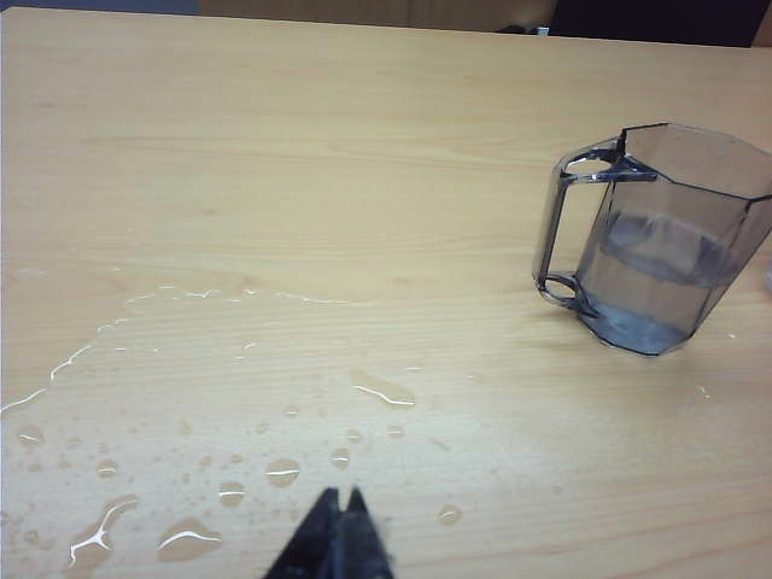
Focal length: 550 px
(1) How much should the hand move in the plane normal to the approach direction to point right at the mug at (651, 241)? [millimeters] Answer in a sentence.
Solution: In gripper coordinates, pointing the fingers straight at the mug at (651, 241) calls for a shift of 128 millimeters right and 26 millimeters down.
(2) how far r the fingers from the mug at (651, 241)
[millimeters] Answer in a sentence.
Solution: Right now, the mug at (651, 241) is 218 millimeters from the gripper tips.
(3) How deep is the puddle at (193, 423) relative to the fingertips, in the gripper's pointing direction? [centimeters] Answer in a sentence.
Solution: Counting only the direction the gripper points, the puddle at (193, 423) is ahead of the jaw tips by 12.0 centimeters.
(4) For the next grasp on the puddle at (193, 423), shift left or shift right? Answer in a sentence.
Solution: The puddle at (193, 423) is positioned to the gripper's left.
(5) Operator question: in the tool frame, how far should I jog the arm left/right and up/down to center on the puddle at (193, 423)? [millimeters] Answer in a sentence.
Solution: Aligning the claw with the puddle at (193, 423) in the gripper's own frame takes 82 millimeters left and 91 millimeters down.
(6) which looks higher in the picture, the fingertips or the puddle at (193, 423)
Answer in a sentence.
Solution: In the picture, the puddle at (193, 423) appears higher than the fingertips.
